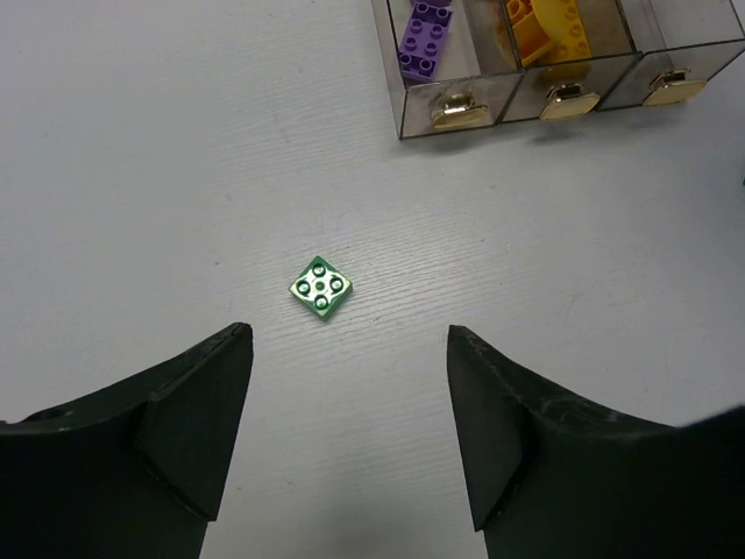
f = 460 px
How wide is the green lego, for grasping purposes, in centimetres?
Looks like 3 cm.

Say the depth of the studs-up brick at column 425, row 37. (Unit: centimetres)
35 cm, roughly.

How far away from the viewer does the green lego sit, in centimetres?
About 31 cm from the camera.

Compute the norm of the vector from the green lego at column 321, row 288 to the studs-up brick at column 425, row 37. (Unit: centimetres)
Straight line: 21 cm.

